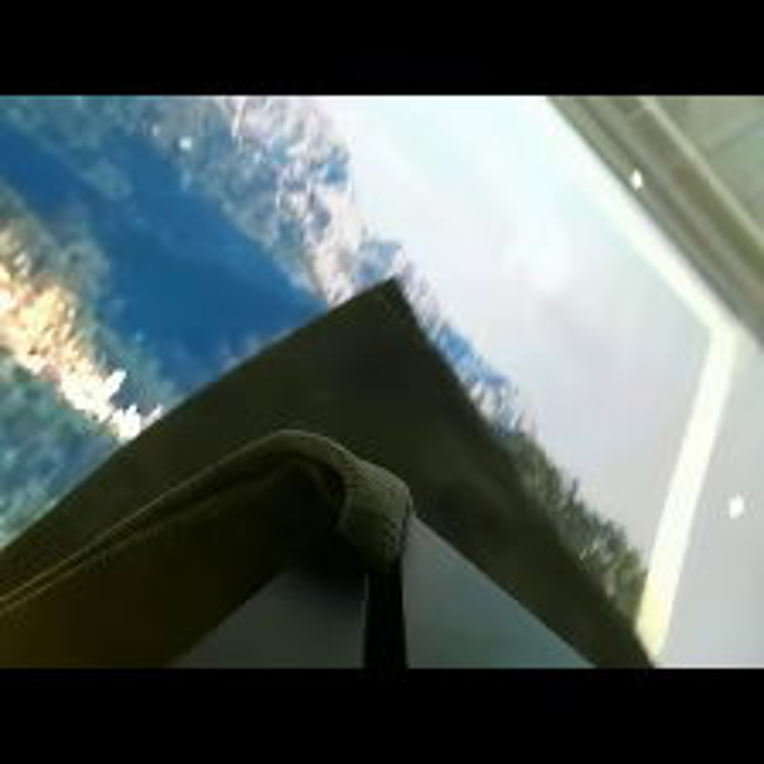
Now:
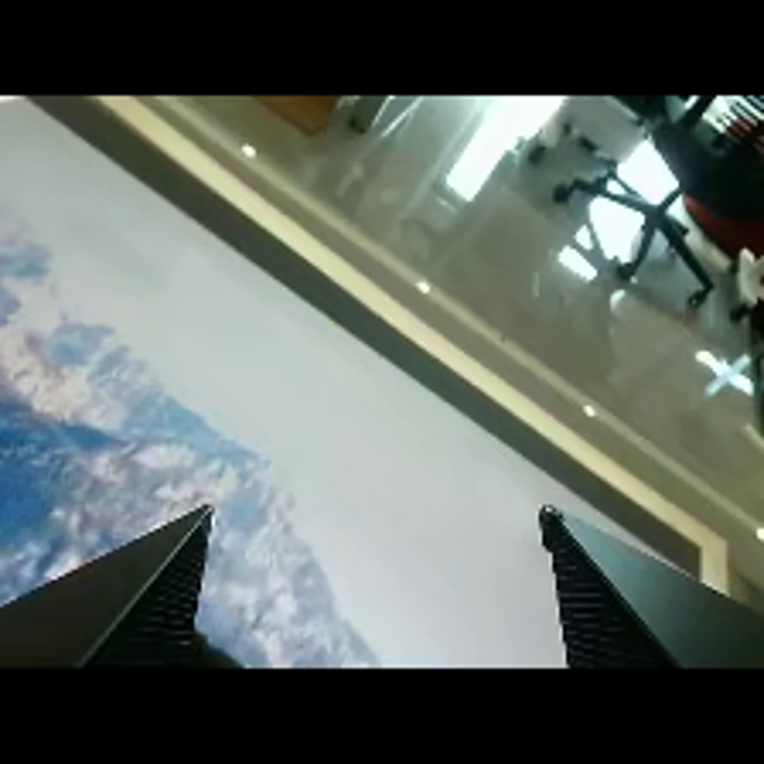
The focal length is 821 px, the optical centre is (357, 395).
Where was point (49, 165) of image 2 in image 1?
out of view
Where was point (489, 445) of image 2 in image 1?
[624, 209]
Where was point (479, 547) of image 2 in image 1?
[605, 296]
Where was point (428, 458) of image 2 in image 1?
[575, 212]
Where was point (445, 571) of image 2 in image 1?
[577, 310]
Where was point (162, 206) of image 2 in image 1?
out of view
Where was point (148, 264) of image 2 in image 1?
out of view
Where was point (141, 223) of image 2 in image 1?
out of view
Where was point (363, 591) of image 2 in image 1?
[517, 314]
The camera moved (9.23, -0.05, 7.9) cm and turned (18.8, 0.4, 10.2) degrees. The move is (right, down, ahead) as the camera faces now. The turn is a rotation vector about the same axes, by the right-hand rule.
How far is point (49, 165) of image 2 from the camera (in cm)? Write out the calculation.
In image 1: out of view, so can't triangulate
Estimated depth ≈ 49.0 cm
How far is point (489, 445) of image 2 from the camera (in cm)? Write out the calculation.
In image 1: (624, 209)
Lens distortion: small
Corrected for the turn = (624, 209) rotated by (-18.8, -0.4, -10.2) degrees = (598, 438)
Parallax in x = 598 - 489 = 109 px
Pixels from centre = 598 - 357 = 241 px
Depth = (focal length · move right - pixels from centre · move ahead) / parallax = (821 · 9.23 - 241 · 7.9) / 109 = (7577.83 - 1903.9) / 109 = 5673.93 / 109 = 52.1 cm
